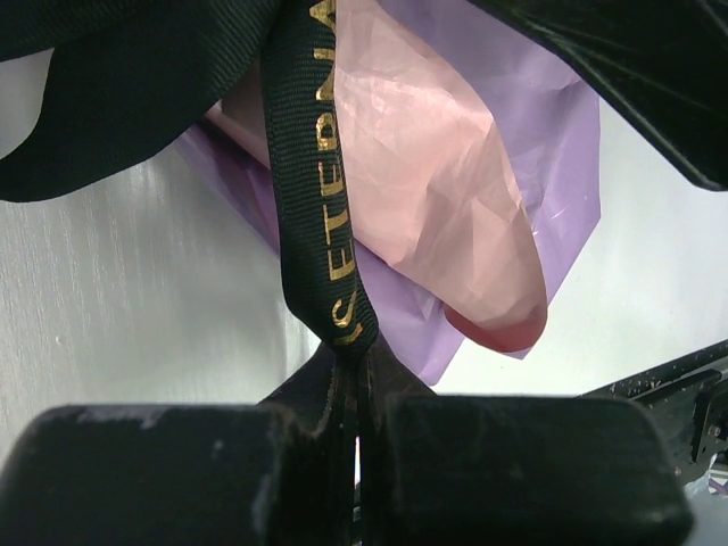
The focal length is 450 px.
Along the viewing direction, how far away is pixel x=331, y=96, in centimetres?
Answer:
8.4cm
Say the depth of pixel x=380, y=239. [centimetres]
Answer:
12.2cm
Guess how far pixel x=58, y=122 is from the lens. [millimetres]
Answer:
95mm
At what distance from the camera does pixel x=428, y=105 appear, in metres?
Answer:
0.102m
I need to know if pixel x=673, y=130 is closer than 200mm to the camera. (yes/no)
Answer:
Yes
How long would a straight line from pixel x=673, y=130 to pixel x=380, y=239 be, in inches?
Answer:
2.9in
